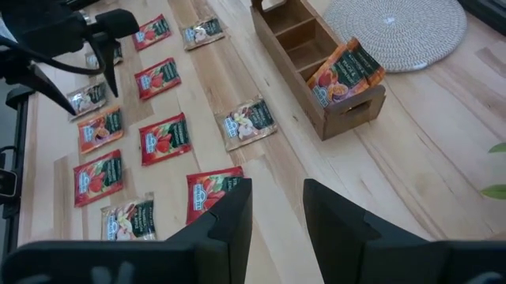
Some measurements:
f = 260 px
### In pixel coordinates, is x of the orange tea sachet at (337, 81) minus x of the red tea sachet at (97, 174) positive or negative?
positive

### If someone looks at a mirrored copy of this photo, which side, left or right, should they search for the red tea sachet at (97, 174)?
right

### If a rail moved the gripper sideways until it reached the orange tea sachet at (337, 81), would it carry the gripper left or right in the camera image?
right

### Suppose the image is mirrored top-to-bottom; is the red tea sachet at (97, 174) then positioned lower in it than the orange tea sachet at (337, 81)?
no

